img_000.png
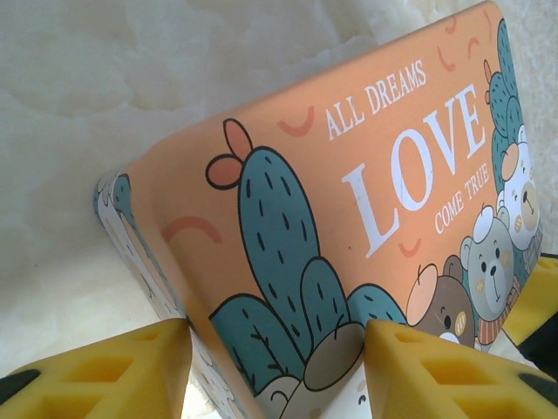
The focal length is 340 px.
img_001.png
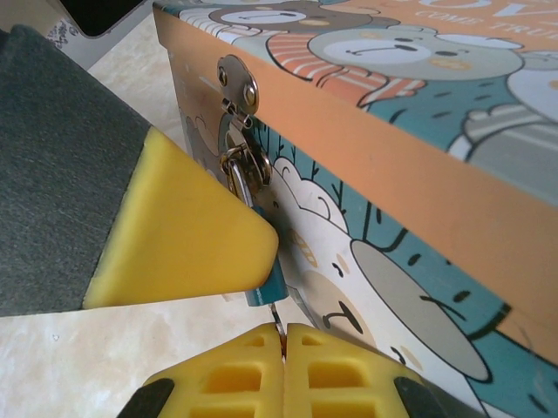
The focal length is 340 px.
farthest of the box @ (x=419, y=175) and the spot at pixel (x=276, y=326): the spot at pixel (x=276, y=326)
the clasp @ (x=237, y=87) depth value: 88 millimeters
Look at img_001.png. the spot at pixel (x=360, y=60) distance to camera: 70 millimeters
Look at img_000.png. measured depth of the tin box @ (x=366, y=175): 92 millimeters
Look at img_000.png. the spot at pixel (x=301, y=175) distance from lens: 79 millimeters
